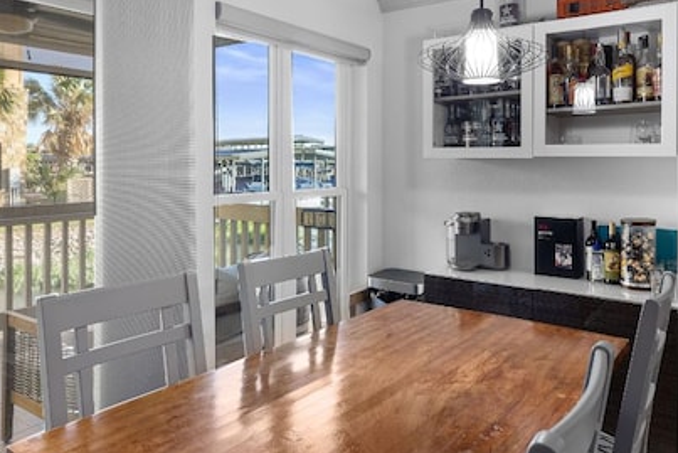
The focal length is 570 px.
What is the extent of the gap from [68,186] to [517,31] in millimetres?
2258

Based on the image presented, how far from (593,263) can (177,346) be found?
6.81ft

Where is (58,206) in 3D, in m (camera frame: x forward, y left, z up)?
(2.27, 1.09, 0.08)

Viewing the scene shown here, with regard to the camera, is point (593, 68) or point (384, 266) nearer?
point (593, 68)

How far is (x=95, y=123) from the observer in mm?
2110

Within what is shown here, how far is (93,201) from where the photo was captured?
2.28m

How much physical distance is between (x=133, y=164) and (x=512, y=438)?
166 centimetres

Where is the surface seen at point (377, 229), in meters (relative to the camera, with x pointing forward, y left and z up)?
(3.81, -0.26, -0.02)

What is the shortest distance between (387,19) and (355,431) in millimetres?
3012

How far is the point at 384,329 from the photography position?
2101 mm

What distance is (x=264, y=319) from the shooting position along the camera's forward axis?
6.84ft

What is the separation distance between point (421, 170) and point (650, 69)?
57.4 inches

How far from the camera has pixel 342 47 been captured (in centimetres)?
332

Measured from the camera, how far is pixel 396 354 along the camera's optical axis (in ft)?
5.99

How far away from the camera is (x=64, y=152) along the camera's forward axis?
2.26 meters

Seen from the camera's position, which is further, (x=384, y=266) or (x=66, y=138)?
(x=384, y=266)

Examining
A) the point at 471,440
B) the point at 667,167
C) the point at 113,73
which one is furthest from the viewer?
the point at 667,167

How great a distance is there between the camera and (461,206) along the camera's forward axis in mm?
3482

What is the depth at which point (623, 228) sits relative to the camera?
8.91 feet

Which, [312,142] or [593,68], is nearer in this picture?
[593,68]

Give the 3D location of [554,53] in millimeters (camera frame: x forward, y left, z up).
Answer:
(2865, -1113, 896)

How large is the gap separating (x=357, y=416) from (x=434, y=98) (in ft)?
7.62

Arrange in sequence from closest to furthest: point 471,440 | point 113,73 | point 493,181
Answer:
point 471,440 < point 113,73 < point 493,181
